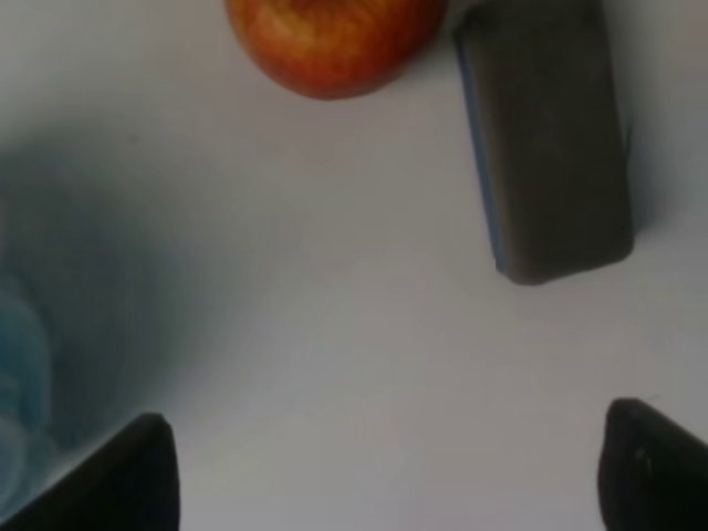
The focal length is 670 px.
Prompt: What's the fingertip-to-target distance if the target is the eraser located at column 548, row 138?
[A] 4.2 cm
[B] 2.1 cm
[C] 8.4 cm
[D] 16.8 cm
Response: D

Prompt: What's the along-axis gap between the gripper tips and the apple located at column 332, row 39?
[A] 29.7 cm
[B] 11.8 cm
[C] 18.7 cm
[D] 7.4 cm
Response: B

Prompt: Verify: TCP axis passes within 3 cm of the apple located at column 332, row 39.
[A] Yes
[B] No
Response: B

